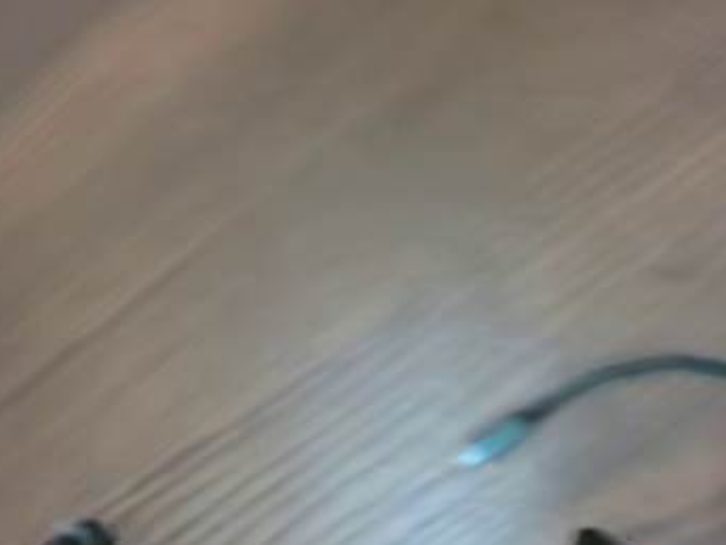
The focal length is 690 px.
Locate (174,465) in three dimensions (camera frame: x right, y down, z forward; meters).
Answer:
(-0.092, 0.094, 0.326)

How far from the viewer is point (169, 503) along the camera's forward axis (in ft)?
1.055

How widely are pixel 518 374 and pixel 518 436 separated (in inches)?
0.99

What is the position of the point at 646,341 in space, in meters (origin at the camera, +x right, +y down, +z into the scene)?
(0.113, 0.028, 0.273)

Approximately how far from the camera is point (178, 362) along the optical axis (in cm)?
33.9

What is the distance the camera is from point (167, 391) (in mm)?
336

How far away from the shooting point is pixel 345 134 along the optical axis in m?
0.340

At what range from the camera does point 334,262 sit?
0.325 meters

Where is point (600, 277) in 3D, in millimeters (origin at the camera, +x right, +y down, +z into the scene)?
(98, 2, 285)

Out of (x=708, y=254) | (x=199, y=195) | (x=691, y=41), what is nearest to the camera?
(x=708, y=254)

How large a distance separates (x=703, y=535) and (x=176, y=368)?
0.242 metres

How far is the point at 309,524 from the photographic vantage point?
298 mm

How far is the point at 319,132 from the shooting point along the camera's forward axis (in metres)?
0.345

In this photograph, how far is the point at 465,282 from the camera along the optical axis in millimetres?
303

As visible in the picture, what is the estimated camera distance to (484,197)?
12.18 inches

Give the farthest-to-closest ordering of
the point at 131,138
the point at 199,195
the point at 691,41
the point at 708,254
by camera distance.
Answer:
the point at 131,138 → the point at 199,195 → the point at 691,41 → the point at 708,254

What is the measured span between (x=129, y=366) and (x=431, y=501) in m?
0.168

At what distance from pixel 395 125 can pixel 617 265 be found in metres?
0.121

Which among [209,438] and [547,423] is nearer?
[547,423]

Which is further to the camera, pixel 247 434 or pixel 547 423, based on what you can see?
pixel 247 434

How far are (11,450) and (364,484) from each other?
7.83 inches

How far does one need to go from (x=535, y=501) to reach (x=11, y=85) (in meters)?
0.379

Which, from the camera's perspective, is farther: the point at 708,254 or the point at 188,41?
the point at 188,41
